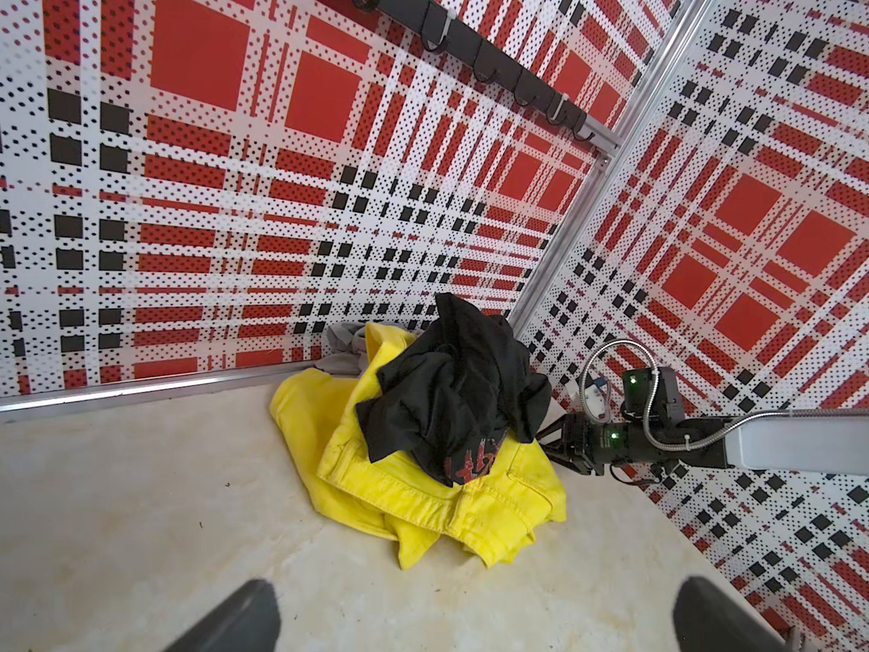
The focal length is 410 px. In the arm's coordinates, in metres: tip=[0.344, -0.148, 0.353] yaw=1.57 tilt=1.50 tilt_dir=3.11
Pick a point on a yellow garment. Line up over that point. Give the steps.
Yellow garment: at (383, 497)
Going straight down, the gripper lands: below the image
Error right in the image ≈ 0.015 m
Error up in the image ≈ 0.278 m
Image right, in the arm's axes = (cos(yaw), sin(yaw)) = (cos(1.57), sin(1.57)) = (0.001, 1.000)
Image up, in the arm's axes = (-sin(yaw), cos(yaw)) = (-1.000, 0.001)
Move = error right × image right + error up × image up = 0.015 × (0.001, 1.000) + 0.278 × (-1.000, 0.001) = (-0.278, 0.015) m
Target = tip + move = (0.344, -0.148) + (-0.278, 0.015) = (0.066, -0.133) m
Distance to move = √((-0.278)² + 0.015²) = 0.278 m
Lined up before the move (within 0.02 m)? 0.278 ≥ 0.02, so no
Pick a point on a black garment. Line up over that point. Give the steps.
Black garment: at (461, 389)
Going straight down, the gripper lands: below the image
Error right in the image ≈ 0.067 m
Error up in the image ≈ 0.366 m
Image right, in the arm's axes = (cos(yaw), sin(yaw)) = (cos(1.57), sin(1.57)) = (0.001, 1.000)
Image up, in the arm's axes = (-sin(yaw), cos(yaw)) = (-1.000, 0.001)
Move = error right × image right + error up × image up = 0.067 × (0.001, 1.000) + 0.366 × (-1.000, 0.001) = (-0.366, 0.067) m
Target = tip + move = (0.344, -0.148) + (-0.366, 0.067) = (-0.022, -0.081) m
Distance to move = √((-0.366)² + 0.067²) = 0.372 m
Lined up before the move (within 0.02 m)? 0.372 ≥ 0.02, so no
